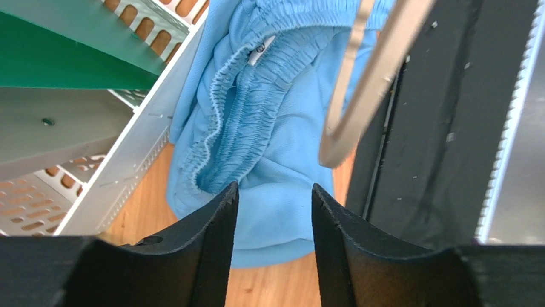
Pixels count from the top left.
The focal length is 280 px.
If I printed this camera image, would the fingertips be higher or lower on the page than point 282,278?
Higher.
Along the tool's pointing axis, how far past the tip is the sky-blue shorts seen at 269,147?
10.4 cm.
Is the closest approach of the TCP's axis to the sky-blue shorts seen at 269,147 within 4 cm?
No.
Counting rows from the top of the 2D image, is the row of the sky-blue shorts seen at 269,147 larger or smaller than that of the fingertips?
Smaller.
